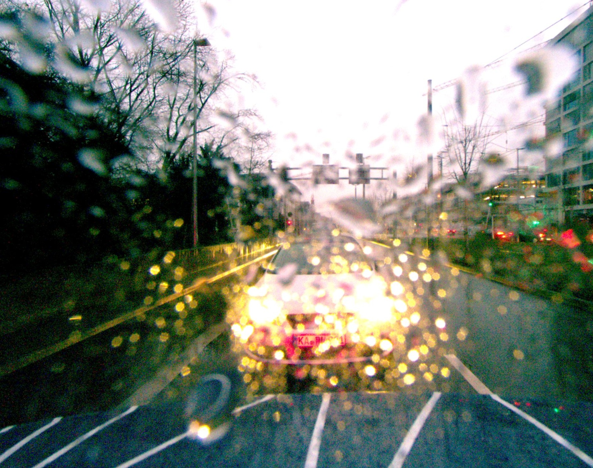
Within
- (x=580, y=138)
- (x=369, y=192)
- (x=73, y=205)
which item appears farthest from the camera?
(x=580, y=138)

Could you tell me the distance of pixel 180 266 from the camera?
10334 millimetres

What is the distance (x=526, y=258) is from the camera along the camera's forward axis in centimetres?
1338

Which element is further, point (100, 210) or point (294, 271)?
point (100, 210)

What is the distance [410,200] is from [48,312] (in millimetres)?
21708

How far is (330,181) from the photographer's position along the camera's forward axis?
2884cm

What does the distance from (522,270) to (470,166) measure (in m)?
4.98

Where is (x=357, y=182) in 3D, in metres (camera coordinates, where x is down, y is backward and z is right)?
(-4.66, -28.58, 5.65)

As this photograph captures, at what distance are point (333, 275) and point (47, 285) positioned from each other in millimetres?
4674

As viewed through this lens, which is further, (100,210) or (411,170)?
(411,170)

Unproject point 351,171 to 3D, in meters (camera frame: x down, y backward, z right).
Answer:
(-5.64, -28.60, 5.08)

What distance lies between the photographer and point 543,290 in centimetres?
661

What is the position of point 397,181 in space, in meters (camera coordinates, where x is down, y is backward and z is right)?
(-4.68, -27.88, 9.14)

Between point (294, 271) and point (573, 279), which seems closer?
point (294, 271)

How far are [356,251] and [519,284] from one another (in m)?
5.19

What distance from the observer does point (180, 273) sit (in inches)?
408

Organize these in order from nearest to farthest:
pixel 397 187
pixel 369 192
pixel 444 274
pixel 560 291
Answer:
1. pixel 560 291
2. pixel 444 274
3. pixel 397 187
4. pixel 369 192

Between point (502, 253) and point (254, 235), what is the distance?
22.7 metres

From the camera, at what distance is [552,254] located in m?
14.4

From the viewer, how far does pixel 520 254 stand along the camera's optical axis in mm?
15436

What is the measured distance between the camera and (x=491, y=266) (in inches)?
418

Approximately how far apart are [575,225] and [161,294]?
57716mm

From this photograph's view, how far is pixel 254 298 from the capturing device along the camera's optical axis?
8.08 meters
